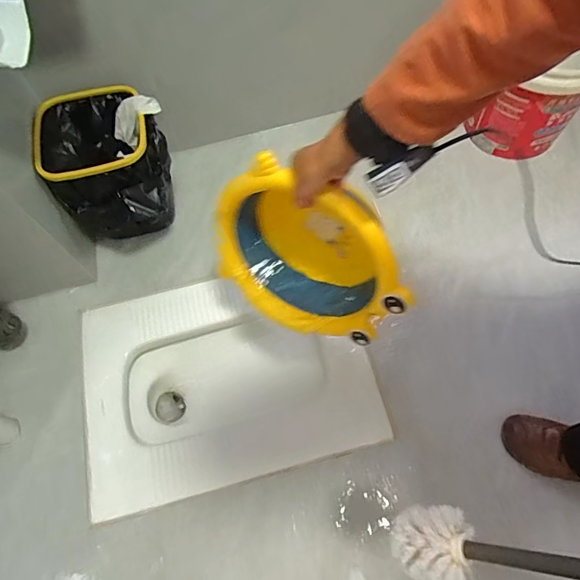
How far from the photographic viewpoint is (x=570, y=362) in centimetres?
85.1

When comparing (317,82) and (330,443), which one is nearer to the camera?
(330,443)

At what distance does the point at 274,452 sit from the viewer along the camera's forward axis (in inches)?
33.66

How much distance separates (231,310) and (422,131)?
2.297 feet

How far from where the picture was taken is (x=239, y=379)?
1.026 metres

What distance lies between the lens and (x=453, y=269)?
3.174ft

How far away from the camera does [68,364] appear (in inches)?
38.27

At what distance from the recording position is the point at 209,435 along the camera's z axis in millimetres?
891

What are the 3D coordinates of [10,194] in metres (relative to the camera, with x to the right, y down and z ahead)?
(-0.502, -0.172, 0.769)

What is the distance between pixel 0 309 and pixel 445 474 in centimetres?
95.0

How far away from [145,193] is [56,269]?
269mm

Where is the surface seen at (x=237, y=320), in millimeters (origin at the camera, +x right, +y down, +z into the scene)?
(-124, 72, 1012)

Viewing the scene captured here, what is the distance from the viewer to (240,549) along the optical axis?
30.93 inches

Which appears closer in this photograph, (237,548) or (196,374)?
(237,548)

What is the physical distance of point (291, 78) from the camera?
1.204m

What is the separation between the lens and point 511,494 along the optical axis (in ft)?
2.505

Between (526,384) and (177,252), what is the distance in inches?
32.88

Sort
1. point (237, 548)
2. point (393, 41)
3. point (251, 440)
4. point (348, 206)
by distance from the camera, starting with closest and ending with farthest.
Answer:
point (348, 206)
point (237, 548)
point (251, 440)
point (393, 41)

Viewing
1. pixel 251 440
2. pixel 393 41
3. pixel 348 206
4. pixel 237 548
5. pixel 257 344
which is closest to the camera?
pixel 348 206

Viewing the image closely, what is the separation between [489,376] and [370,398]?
0.791 ft

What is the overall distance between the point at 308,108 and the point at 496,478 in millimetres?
1099

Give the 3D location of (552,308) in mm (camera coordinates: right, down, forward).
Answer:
(550, 38, 896)

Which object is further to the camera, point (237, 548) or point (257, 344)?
point (257, 344)
